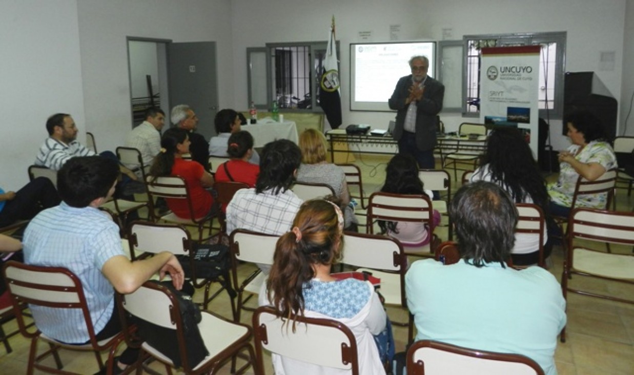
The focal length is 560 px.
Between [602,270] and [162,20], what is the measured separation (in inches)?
294

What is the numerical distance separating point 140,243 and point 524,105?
4603 mm

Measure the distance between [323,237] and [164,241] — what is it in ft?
4.39

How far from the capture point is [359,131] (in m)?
7.35

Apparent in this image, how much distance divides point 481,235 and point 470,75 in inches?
290

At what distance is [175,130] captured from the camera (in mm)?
4426

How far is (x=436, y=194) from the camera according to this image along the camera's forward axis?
550 cm

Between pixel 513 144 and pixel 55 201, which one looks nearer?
pixel 513 144

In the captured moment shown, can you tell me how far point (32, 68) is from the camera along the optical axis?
5723 millimetres

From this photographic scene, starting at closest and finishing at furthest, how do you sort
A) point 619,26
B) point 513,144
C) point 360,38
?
1. point 513,144
2. point 619,26
3. point 360,38

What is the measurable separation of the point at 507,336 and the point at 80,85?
5.87 meters

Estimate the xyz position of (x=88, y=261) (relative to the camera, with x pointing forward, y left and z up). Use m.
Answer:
(2.25, 0.91, -0.30)

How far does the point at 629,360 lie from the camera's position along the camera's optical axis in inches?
116

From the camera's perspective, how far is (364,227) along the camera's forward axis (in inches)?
187

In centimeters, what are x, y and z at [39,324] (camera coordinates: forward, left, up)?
(241, 119, -58)

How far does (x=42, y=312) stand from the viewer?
2.36 meters

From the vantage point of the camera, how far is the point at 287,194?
3066 millimetres

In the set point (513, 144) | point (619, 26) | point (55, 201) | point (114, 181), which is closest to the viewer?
point (114, 181)

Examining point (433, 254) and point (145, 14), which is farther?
point (145, 14)

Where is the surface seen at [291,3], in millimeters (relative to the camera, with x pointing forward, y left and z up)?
(9602, 436, 3124)

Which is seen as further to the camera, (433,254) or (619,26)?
(619,26)

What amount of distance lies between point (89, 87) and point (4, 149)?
201 cm

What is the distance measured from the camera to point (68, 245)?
7.36 feet
